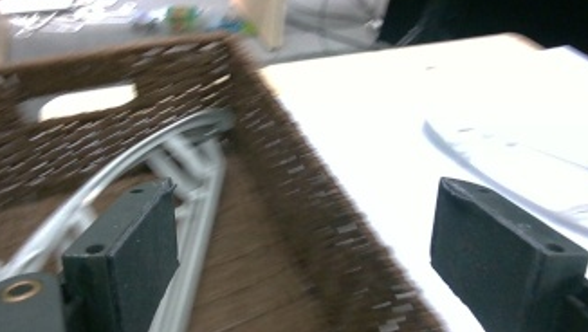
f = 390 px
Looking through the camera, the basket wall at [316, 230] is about two hundred fifty-four millimetres away.
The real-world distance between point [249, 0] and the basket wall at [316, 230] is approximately one thousand eight hundred forty-eight millimetres.
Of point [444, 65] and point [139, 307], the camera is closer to point [139, 307].
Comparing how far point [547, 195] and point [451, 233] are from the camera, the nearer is point [451, 233].
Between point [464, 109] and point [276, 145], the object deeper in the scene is point [464, 109].
